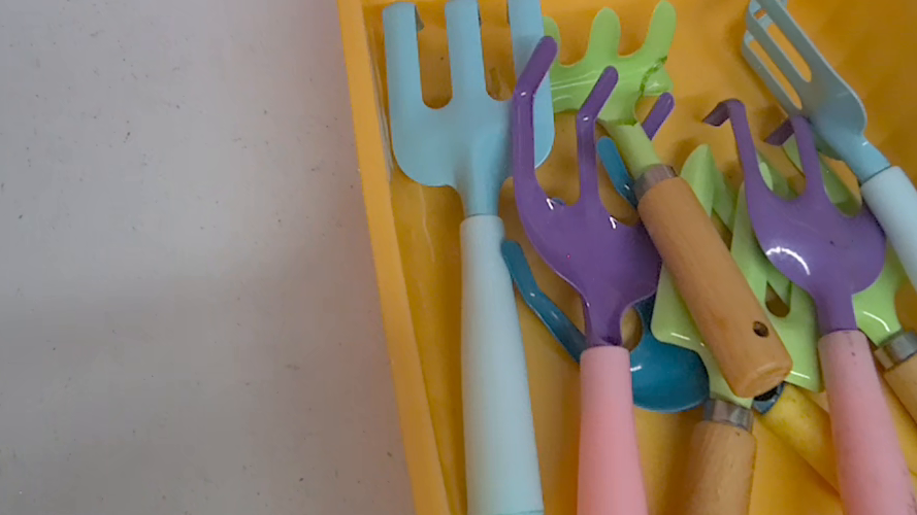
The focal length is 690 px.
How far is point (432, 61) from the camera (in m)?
0.304
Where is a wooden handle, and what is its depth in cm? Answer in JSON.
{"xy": [733, 322], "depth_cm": 23.6}
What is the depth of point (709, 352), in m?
0.258
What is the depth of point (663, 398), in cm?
25.8
